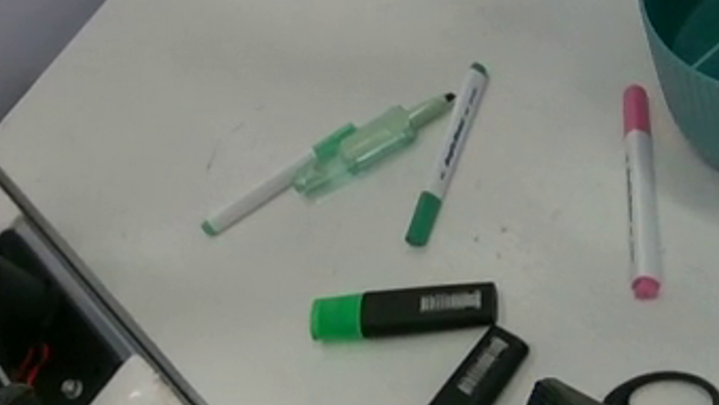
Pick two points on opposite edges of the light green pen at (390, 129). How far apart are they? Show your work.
Real size ≈ 11.2 cm
Endpoints: (296, 185), (452, 94)
Apparent size = √((452 − 296)² + (185 − 94)²) = 181 px
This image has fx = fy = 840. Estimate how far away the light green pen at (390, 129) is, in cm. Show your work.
Distance = focal length × real size / apparent size = 840 × 11.2 / 181 = 52.0 cm
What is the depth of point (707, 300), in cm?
38.7
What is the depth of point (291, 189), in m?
0.55
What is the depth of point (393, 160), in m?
0.52
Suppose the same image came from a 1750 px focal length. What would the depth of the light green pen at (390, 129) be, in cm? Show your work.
Distance = focal length × real size / apparent size = 1750 × 11.2 / 181 = 108.3 cm
